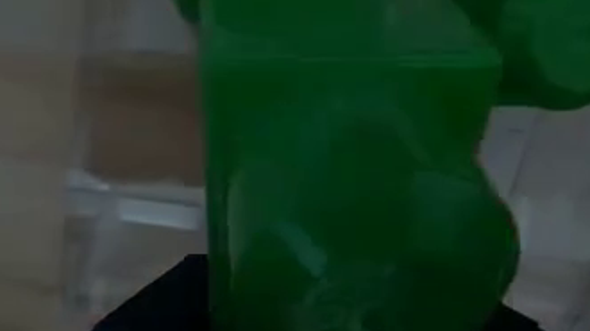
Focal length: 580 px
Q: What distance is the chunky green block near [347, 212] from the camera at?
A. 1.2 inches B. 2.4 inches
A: B. 2.4 inches
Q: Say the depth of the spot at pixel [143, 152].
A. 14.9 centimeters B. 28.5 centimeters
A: A. 14.9 centimeters
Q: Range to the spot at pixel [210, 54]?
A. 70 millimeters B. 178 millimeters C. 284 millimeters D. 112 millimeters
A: A. 70 millimeters
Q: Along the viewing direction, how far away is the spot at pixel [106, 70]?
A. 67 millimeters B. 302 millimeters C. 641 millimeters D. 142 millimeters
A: D. 142 millimeters
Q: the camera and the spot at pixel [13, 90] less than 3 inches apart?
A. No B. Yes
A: A. No
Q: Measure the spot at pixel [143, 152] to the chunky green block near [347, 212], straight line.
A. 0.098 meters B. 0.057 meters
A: A. 0.098 meters
